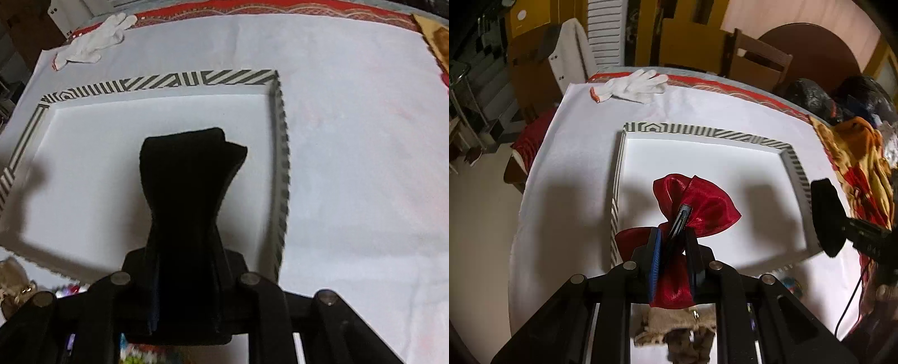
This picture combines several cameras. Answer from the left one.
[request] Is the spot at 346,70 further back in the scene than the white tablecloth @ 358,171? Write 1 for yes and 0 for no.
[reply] 1
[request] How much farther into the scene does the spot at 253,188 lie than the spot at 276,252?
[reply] Approximately 5.0 cm
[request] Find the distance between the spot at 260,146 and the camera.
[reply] Approximately 24.5 cm
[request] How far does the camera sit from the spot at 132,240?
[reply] Approximately 22.0 cm
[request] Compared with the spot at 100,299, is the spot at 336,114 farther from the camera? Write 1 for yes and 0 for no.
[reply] 1
